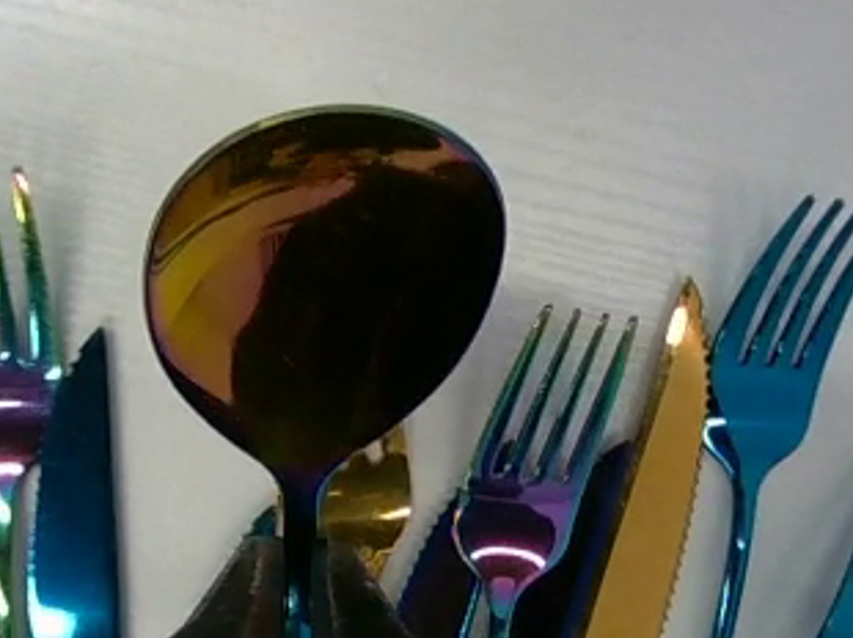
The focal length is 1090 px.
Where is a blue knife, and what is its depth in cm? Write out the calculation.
Position in the image: (70, 581)
Endpoints: (32, 532), (117, 529)
Size in the image = sqrt((117 - 32)**2 + (532 - 529)**2) = 85 px
Physical size ~ 1.7 cm
Distance from the camera = focal length * physical size / size in the image = 1090 * 1.7 / 85 = 21.8 cm
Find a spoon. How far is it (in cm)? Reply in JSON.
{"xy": [326, 251], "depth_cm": 12.0}
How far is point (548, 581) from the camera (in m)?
0.22
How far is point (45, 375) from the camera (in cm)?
20.4
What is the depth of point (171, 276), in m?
0.12
